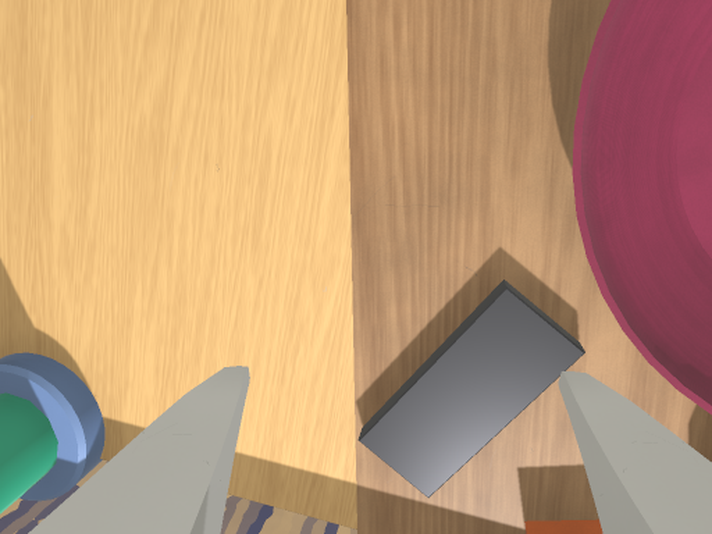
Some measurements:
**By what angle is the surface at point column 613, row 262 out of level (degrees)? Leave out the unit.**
43

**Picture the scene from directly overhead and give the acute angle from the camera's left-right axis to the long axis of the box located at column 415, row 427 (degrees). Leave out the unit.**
51

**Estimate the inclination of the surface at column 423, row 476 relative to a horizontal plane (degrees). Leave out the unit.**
0

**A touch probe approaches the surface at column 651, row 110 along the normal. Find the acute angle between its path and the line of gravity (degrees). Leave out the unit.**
31

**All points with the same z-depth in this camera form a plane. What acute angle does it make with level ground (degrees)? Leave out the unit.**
17

